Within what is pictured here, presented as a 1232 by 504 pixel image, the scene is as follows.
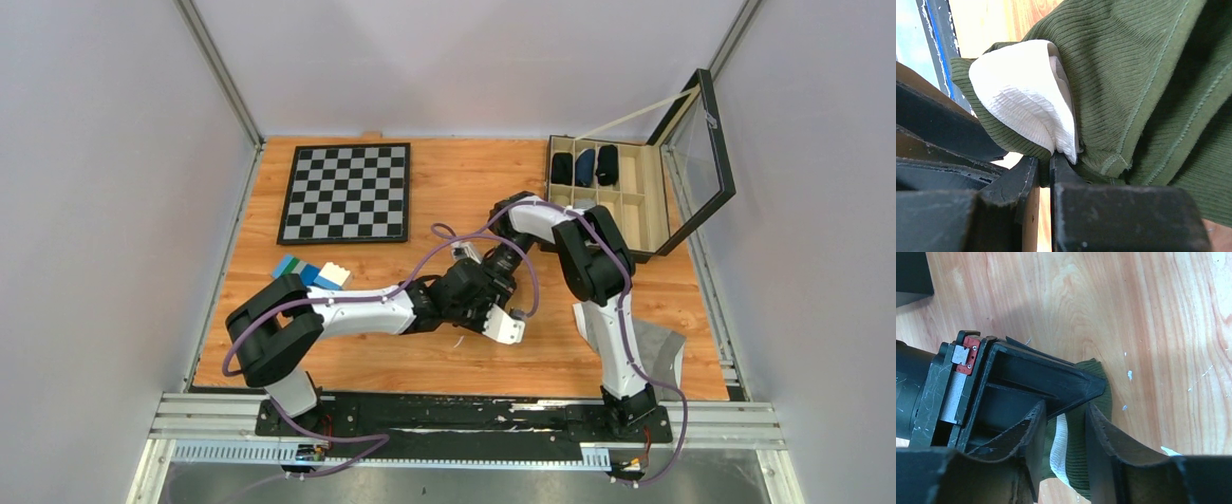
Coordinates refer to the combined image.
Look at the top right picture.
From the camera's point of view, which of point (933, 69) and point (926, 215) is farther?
point (933, 69)

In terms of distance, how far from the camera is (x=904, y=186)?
0.270 ft

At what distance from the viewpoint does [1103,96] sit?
105mm

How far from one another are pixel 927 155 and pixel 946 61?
0.817 ft

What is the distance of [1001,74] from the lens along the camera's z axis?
0.101 meters

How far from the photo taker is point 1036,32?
110 mm

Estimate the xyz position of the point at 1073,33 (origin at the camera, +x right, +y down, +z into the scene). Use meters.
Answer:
(0.004, -0.041, 0.099)

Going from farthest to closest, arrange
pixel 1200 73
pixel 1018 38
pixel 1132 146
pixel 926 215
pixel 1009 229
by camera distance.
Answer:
pixel 1018 38 > pixel 1132 146 > pixel 1200 73 > pixel 1009 229 > pixel 926 215

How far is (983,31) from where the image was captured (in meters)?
0.187

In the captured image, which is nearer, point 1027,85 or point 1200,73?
point 1200,73

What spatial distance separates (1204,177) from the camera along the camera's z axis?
85mm

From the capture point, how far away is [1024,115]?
0.356 feet

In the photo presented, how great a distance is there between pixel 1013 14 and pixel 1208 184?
0.145 meters

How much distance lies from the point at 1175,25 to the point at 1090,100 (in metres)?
0.048

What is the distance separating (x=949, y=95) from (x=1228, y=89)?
0.324 m

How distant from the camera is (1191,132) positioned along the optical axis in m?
0.081

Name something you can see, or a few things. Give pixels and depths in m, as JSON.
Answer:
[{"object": "olive green ribbed underwear", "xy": [1160, 89], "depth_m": 0.080}]

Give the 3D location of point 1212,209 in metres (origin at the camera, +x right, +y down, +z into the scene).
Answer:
(0.056, 0.031, 0.086)
